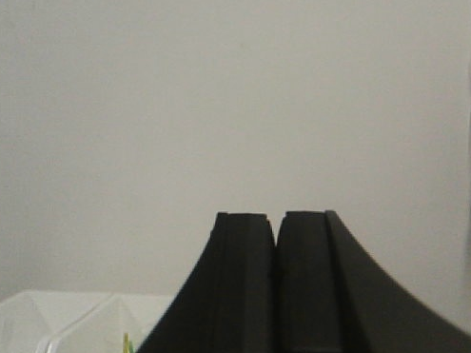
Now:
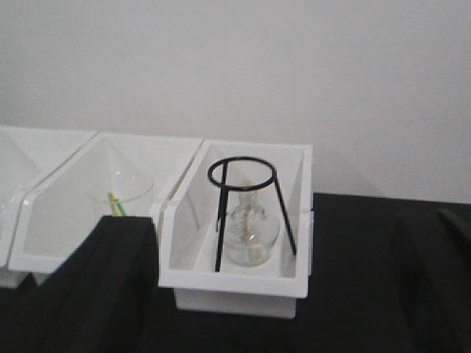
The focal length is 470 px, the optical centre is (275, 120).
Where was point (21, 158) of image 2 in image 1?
[39, 321]
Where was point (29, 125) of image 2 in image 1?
[49, 293]
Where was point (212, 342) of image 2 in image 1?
out of view
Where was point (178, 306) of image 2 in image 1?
out of view
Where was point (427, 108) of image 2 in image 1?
[402, 265]
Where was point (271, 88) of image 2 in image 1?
hidden
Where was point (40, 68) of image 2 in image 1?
[69, 239]
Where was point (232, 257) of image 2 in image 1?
out of view
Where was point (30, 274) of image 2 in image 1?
out of view
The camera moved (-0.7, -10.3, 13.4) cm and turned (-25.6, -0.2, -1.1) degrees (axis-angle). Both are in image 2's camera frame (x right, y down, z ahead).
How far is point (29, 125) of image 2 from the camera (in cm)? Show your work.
Match in image 1: (49, 293)
Lens distortion: small
Corrected for the turn = (49, 293) rotated by (25.6, 0.2, 1.1) degrees = (62, 71)
Parallax in y = 71 - 125 = -54 px
Pixels from centre = 71 - 120 = -49 px
Depth = (focal length · move down - pixels from centre · move ahead) / parallax = (470 · (-10.3) - (-49) · 13.4) / (-54) = (-4841 - (-656.6)) / (-54) = -4184.4 / (-54) = 77.5 cm
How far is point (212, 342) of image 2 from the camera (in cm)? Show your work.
Match in image 1: out of view, so can't triangulate
Depth ≈ 48.3 cm
